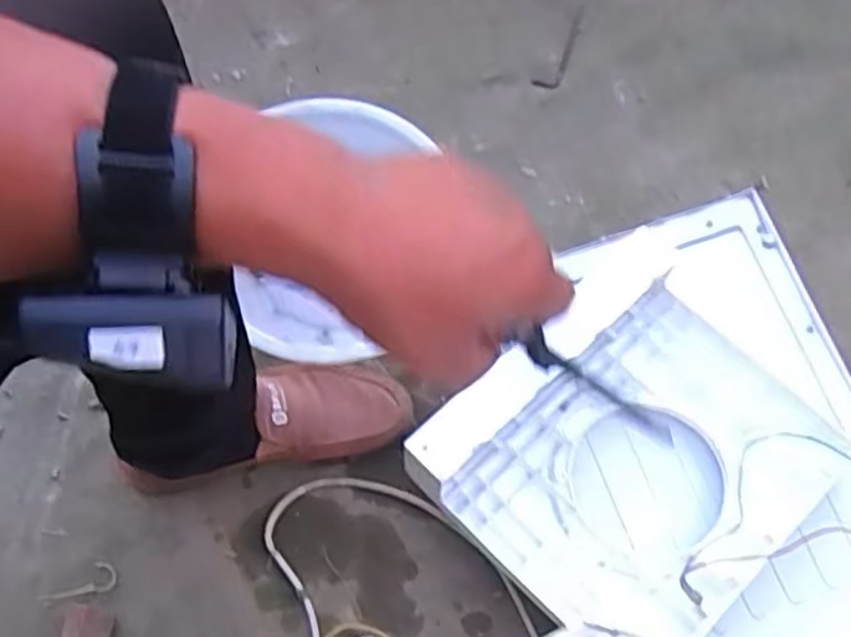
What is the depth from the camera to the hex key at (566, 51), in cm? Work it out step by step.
Opposite edges: (583, 8), (532, 86)
Actual span across the line of sight ≈ 10.1 cm
Span in pixels = √((583 - 532)² + (86 - 8)²) = 93 px
Focal length ≈ 800 px
Distance from the camera = focal length · actual span / span in pixels = 800 · 10.1 / 93 = 86.9 cm
